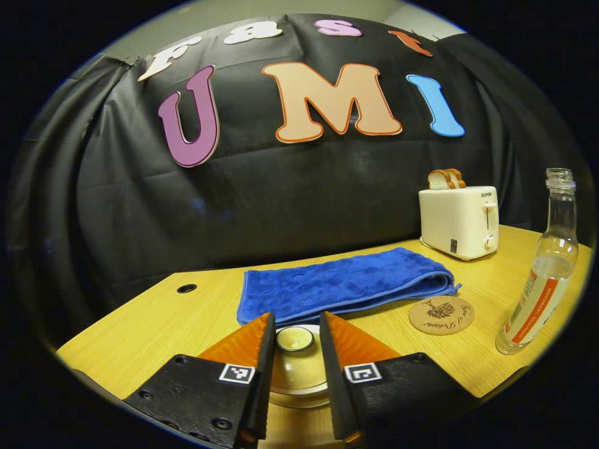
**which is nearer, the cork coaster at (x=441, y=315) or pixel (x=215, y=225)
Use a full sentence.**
Of the cork coaster at (x=441, y=315) and pixel (x=215, y=225), the one in front from the camera's view is the cork coaster at (x=441, y=315).

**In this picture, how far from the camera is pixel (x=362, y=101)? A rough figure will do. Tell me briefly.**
The camera's distance to pixel (x=362, y=101) comes out to 424 mm.

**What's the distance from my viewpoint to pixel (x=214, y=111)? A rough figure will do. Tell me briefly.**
Pixel (x=214, y=111) is at a depth of 355 mm.

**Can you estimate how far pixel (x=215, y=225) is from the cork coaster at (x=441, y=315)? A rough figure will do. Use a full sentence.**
A straight line from the cork coaster at (x=441, y=315) to pixel (x=215, y=225) would be 530 mm long.

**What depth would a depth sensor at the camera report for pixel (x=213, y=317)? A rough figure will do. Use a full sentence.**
From the look of it, pixel (x=213, y=317) is 265 mm from the camera.

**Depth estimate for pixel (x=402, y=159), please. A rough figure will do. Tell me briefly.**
The depth of pixel (x=402, y=159) is 458 mm.

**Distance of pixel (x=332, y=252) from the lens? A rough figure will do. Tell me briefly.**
Pixel (x=332, y=252) appears at a camera distance of 527 mm.

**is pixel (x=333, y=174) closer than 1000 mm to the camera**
Yes

